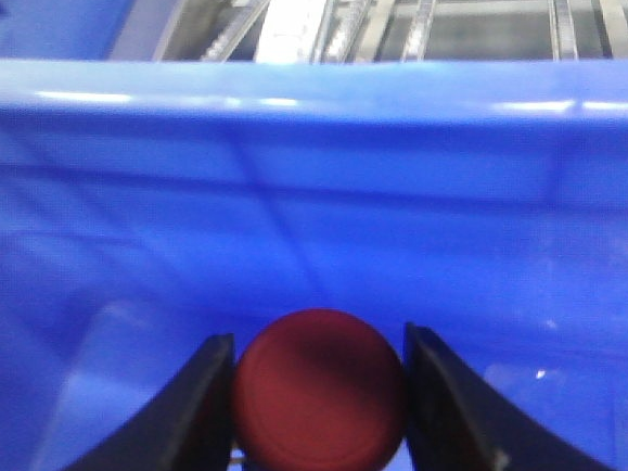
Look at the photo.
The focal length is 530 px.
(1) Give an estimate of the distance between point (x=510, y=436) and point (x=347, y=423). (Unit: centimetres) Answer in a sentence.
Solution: The 3D distance between point (x=510, y=436) and point (x=347, y=423) comes to 3.5 centimetres.
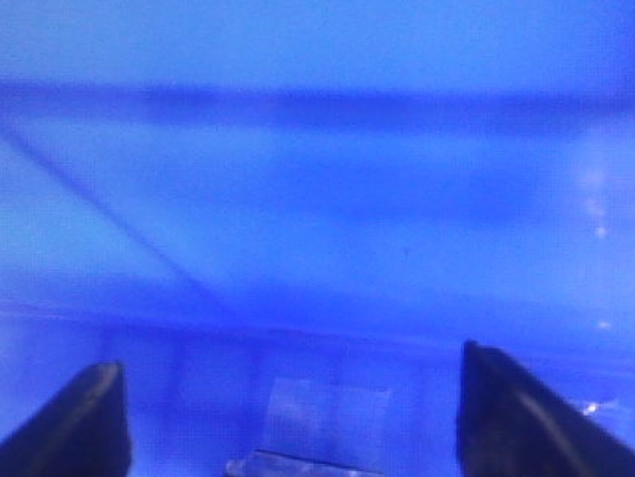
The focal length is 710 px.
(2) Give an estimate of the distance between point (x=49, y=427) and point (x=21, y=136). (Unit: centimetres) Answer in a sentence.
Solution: The 3D distance between point (x=49, y=427) and point (x=21, y=136) comes to 3.7 centimetres.
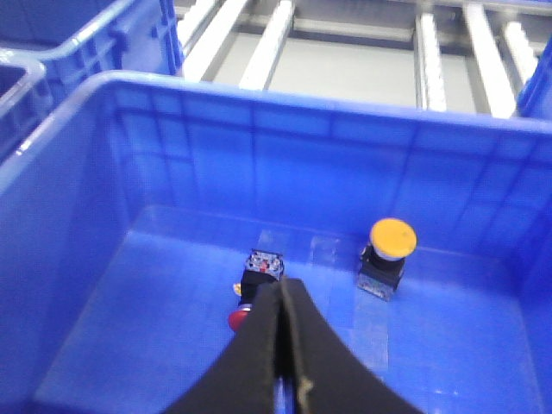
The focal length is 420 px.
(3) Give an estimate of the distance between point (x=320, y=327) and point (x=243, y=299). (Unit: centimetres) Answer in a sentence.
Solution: The 3D distance between point (x=320, y=327) and point (x=243, y=299) comes to 27.8 centimetres.
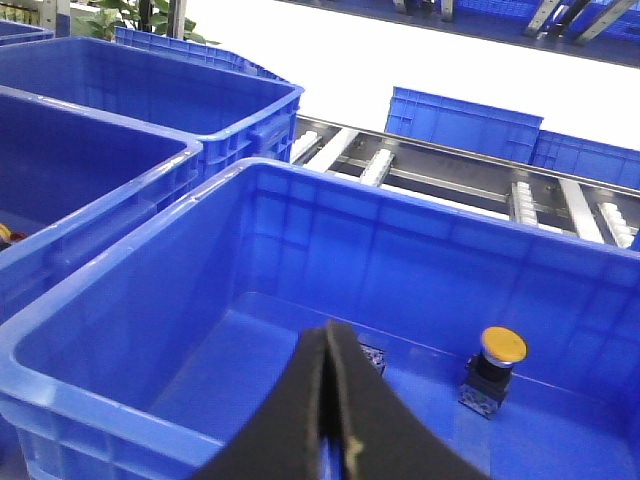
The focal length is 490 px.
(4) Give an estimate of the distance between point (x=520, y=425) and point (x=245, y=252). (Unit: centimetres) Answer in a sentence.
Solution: The 3D distance between point (x=520, y=425) and point (x=245, y=252) comes to 29.7 centimetres.
